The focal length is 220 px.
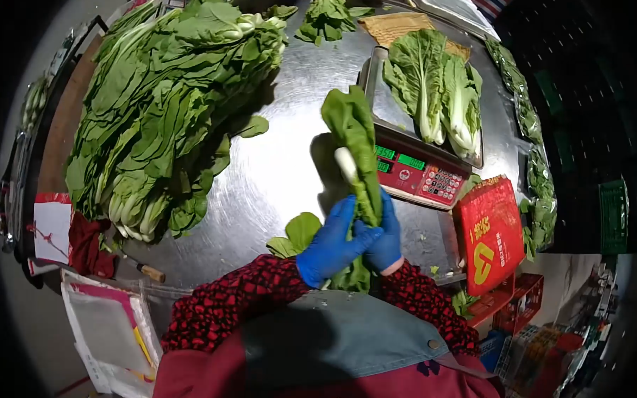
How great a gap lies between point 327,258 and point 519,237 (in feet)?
2.407

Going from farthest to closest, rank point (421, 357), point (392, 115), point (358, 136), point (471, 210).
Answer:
point (471, 210)
point (392, 115)
point (358, 136)
point (421, 357)

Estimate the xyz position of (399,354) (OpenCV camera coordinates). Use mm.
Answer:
(90, 174, 183)

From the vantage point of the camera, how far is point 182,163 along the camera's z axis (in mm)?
352

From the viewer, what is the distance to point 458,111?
0.348 metres

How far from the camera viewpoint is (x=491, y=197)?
0.516m

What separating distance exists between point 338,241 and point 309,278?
0.198ft

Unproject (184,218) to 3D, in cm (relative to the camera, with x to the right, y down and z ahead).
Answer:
(-30.1, 4.0, 41.8)

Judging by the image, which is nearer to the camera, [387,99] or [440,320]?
[440,320]

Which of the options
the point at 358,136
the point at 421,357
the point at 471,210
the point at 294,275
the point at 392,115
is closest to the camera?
the point at 421,357

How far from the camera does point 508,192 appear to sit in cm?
53.1

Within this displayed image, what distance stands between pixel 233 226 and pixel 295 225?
0.455ft

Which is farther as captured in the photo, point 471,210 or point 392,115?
point 471,210

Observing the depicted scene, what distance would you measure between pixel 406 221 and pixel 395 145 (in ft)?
0.603

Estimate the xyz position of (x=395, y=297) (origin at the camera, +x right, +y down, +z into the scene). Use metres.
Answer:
(0.130, 0.165, 0.322)

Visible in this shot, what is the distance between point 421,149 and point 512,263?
1.783ft

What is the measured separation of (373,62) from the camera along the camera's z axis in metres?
0.417

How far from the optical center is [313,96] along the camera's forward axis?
0.500 meters

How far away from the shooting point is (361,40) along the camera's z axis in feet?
1.806

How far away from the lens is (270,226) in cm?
45.0

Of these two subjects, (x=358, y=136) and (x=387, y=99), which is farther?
(x=387, y=99)

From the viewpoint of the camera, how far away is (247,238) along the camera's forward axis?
0.443 meters

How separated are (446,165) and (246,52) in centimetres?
47.3
